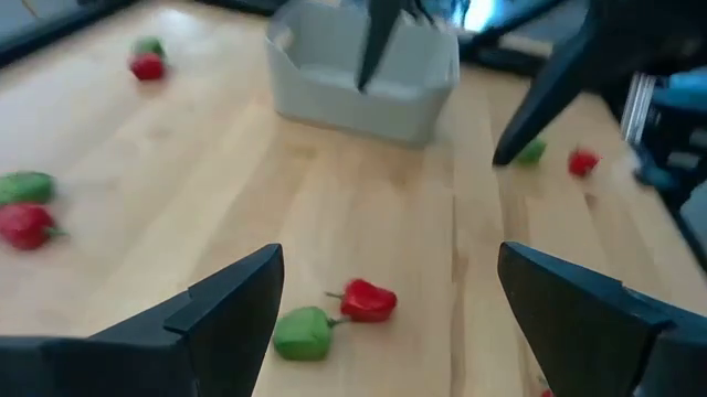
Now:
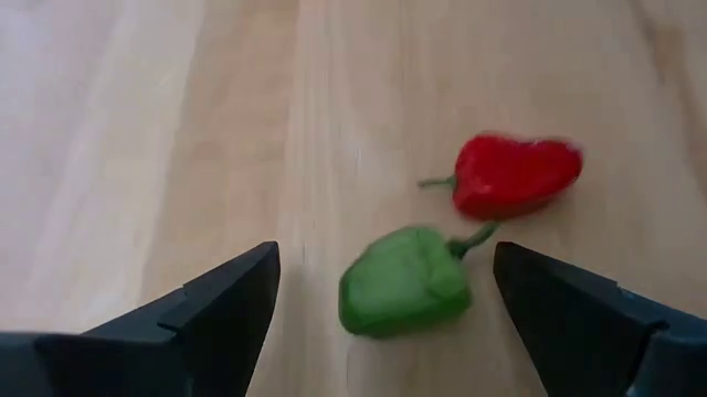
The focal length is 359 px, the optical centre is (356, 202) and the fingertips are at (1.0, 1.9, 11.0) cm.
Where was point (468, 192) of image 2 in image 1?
[346, 302]
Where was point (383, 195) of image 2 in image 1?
[308, 293]
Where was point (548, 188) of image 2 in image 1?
[378, 309]
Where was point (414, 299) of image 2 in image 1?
[305, 335]
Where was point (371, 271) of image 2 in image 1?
[291, 319]
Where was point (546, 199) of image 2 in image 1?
[378, 315]
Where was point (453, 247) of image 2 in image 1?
[329, 321]
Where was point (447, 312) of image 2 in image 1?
[318, 347]
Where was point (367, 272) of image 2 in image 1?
[289, 320]
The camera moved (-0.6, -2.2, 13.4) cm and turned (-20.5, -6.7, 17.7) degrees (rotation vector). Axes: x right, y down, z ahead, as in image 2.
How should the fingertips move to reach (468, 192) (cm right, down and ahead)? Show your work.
In image 1: (346, 302)
Lens distortion: small
Corrected for the turn = (346, 302) rotated by (20.5, 6.7, -17.7) degrees = (398, 165)
Disparity in x = 398 - 468 = -70 px
Pixels from centre = 398 - 356 = 42 px
Depth = (focal length · move right - pixels from centre · move ahead) / disparity = (359 · (-0.6) - 42 · 13.4) / (-70) = (-215.4 - 562.8) / (-70) = -778.2 / (-70) = 11.1 cm
Right of the camera = (x - centre x) · depth / focal length = (468 - 356) · 11.1 / 359 = 3.5 cm
Down from the camera = (y - centre y) · depth / focal length = (192 - 202) · 11.1 / 359 = -0.3 cm
From the fingertips = (right, down, depth) - fingertips = (3.5, -0.3, 11.1) - (1.0, 1.9, 11.0) = (2.5, -2.2, 0.1) cm
If I closed now, would that point be between the fingertips? no
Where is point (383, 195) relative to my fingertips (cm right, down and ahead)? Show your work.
In image 1: (308, 293)
Lens distortion: small
Corrected for the turn = (308, 293) rotated by (20.5, 6.7, -17.7) degrees = (360, 168)
Disparity in y = 168 - 195 = -27 px
Pixels from centre = 168 - 202 = -34 px
Depth = (focal length · move down - pixels from centre · move ahead) / disparity = (359 · (-2.2) - (-34) · 13.4) / (-27) = (-789.8 - (-455.6)) / (-27) = -334.2 / (-27) = 12.4 cm
Right of the camera = (x - centre x) · depth / focal length = (383 - 356) · 12.4 / 359 = 0.9 cm
Down from the camera = (y - centre y) · depth / focal length = (195 - 202) · 12.4 / 359 = -0.2 cm
From the fingertips = (right, down, depth) - fingertips = (0.9, -0.2, 12.4) - (1.0, 1.9, 11.0) = (-0.1, -2.1, 1.4) cm
If I closed now, would that point be between the fingertips? no
